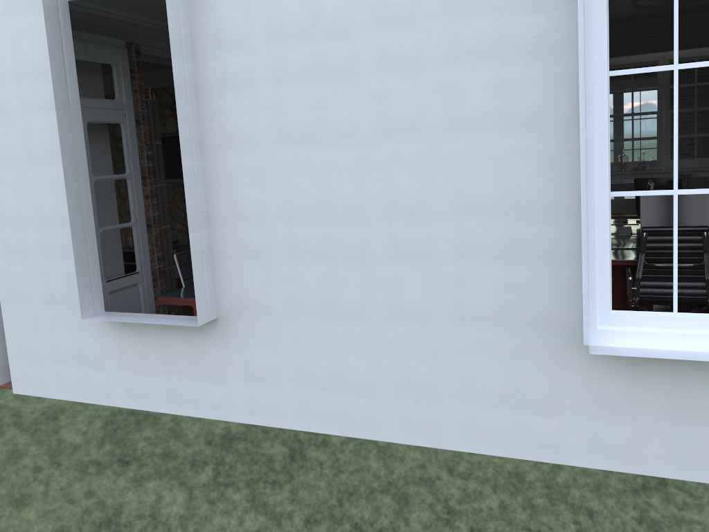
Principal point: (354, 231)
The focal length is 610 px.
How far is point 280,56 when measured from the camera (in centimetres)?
350

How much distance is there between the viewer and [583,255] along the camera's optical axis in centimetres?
290

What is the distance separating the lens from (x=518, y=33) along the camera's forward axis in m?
2.99

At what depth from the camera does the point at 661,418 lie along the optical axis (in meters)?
2.99

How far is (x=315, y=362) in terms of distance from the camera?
3698mm

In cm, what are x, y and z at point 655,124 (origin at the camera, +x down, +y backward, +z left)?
(-140, -802, -394)

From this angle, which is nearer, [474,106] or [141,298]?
[474,106]

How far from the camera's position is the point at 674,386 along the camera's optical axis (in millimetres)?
2951

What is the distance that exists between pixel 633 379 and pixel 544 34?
1735 mm

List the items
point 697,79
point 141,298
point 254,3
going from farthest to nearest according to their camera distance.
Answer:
point 697,79 > point 141,298 > point 254,3

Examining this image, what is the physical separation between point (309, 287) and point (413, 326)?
664mm

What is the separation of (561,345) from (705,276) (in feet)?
6.13

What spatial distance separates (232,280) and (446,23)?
6.47 feet

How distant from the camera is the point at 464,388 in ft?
11.0

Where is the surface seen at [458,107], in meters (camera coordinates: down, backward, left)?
(-0.64, -3.16, -0.54)

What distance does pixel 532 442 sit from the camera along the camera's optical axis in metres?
3.26

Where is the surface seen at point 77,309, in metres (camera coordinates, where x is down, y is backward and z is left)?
(0.56, -4.39, 1.98)

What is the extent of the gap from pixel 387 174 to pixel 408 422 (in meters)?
1.42

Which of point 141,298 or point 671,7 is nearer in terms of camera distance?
point 141,298

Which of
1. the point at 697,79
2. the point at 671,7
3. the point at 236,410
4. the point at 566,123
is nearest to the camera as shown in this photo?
the point at 566,123

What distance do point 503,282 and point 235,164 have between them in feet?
5.66

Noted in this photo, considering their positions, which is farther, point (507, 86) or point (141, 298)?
point (141, 298)

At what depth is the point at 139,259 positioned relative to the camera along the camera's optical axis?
5576 millimetres
